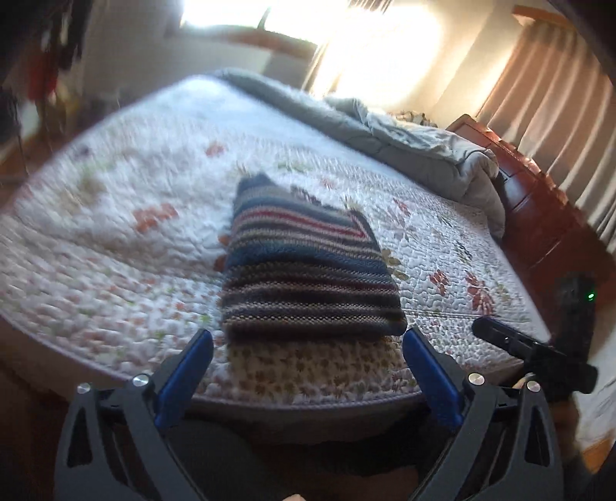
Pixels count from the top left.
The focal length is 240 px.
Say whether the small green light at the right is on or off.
On

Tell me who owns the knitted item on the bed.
Can't tell from the photo.

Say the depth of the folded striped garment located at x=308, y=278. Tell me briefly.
Looks like 27.9 centimetres.

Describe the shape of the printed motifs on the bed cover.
Flower and leaf shapes

